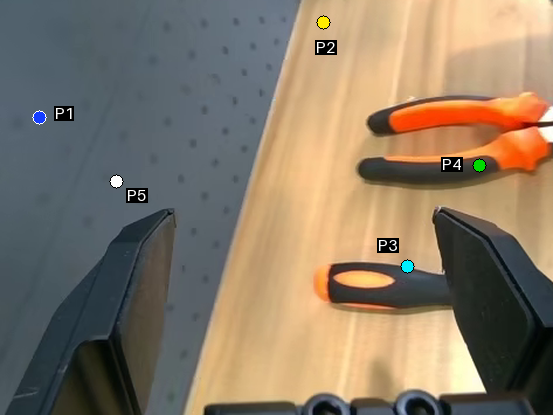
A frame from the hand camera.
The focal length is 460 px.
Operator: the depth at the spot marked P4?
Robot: around 0.250 m
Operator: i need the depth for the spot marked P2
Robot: around 0.372 m
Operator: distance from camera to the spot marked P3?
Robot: around 0.262 m
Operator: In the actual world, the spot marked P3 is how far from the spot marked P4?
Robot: around 0.069 m
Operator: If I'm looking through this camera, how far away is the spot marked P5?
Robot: around 0.239 m
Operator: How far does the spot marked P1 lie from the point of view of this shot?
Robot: around 0.208 m
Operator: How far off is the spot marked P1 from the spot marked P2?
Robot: around 0.243 m
